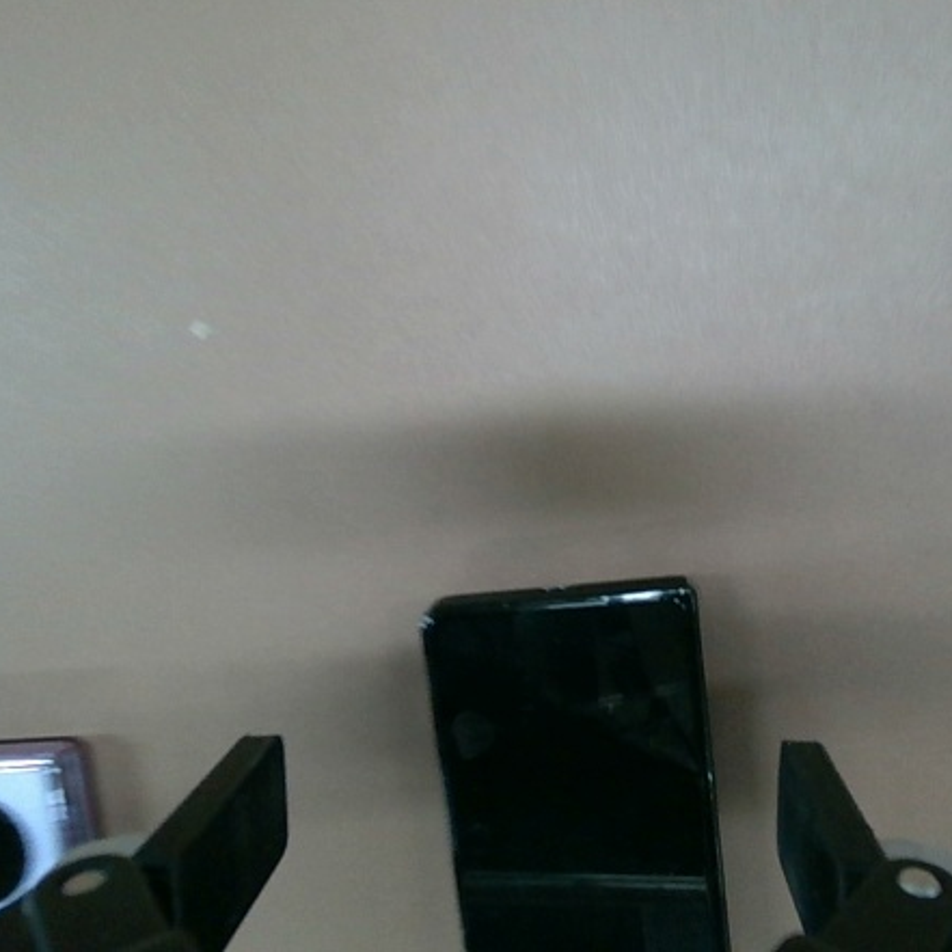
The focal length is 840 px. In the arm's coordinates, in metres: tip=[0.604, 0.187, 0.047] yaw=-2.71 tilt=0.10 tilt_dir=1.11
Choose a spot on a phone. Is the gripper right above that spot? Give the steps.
Phone: pixel (568, 691)
Where the gripper would land: (558, 670)
Offset right in the image ≈ 0.002 m
Offset up in the image ≈ -0.005 m
Image right, in the arm's axes = (cos(yaw), sin(yaw)) = (cos(-2.71), sin(-2.71)) = (-0.908, -0.418)
Image up, in the arm's axes = (-sin(yaw), cos(yaw)) = (0.418, -0.908)
Move = offset right · image right + offset up · image up = 0.002 · (-0.908, -0.418) + (-0.005) · (0.418, -0.908) = (-0.004, 0.004) m
Goal = tip + move = (0.604, 0.187) + (-0.004, 0.004) = (0.600, 0.191) m
Distance to move = √((-0.004)² + 0.004²) = 0.006 m
Lined up (within 0.02 m)? 0.006 < 0.02, so yes
